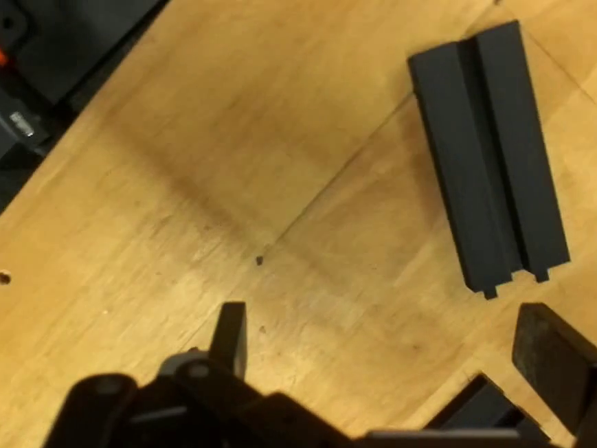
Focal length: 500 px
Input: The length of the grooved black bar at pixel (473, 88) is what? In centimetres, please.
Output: In the real world, the longest dimension of the grooved black bar at pixel (473, 88) is about 15 cm.
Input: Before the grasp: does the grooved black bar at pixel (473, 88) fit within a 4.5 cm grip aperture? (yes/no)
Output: No
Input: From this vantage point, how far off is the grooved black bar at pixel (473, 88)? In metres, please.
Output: The z-distance from the camera to the grooved black bar at pixel (473, 88) is 0.30 m.
